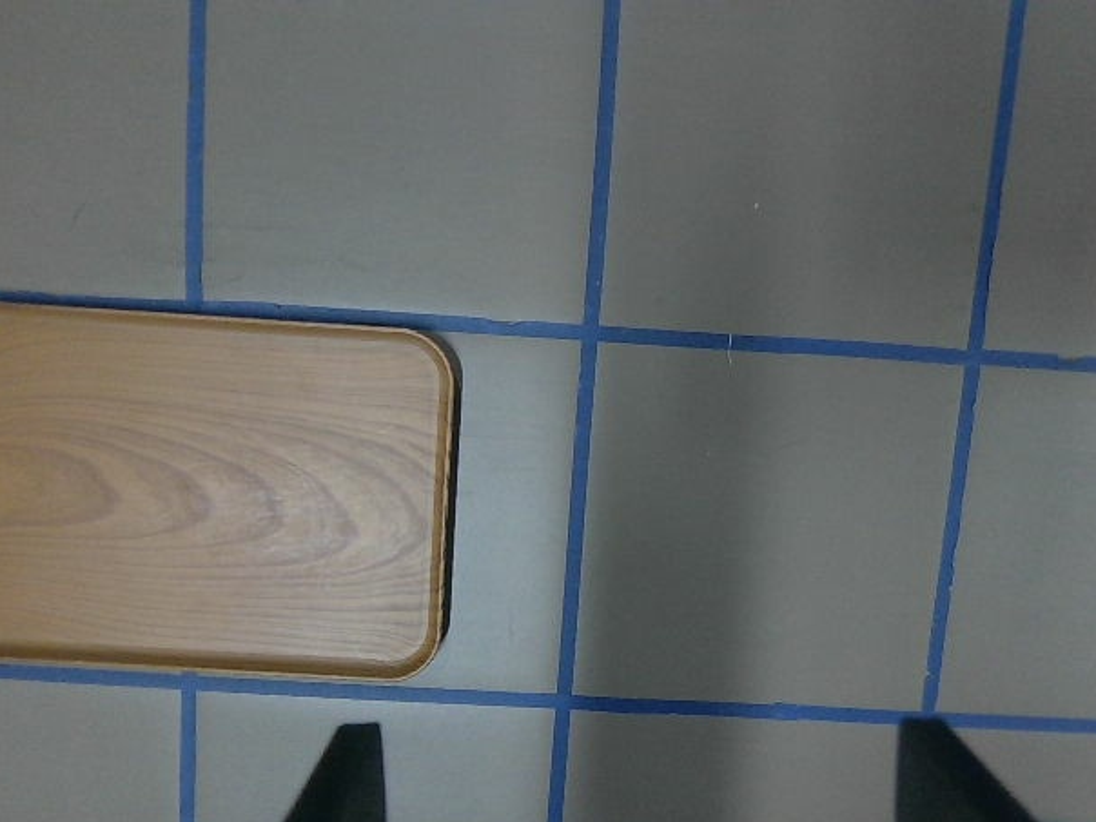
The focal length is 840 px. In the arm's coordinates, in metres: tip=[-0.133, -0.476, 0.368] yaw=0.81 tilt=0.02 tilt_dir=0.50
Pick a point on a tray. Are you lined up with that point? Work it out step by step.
Tray: at (215, 490)
Spot straight below the gripper: (577, 464)
Gap right in the picture ≈ -0.226 m
Gap up in the picture ≈ -0.012 m
Picture right, in the arm's axes = (cos(yaw), sin(yaw)) = (cos(0.81), sin(0.81)) = (0.689, 0.724)
Picture up, in the arm's axes = (-sin(yaw), cos(yaw)) = (-0.724, 0.689)
Move = gap right × picture right + gap up × picture up = -0.226 × (0.689, 0.724) + (-0.012) × (-0.724, 0.689) = (-0.147, -0.172) m
Goal = tip + move = (-0.133, -0.476) + (-0.147, -0.172) = (-0.280, -0.648) m
Length of the move = √((-0.147)² + (-0.172)²) = 0.226 m
Lined up (within 0.02 m)? 0.226 ≥ 0.02, so no
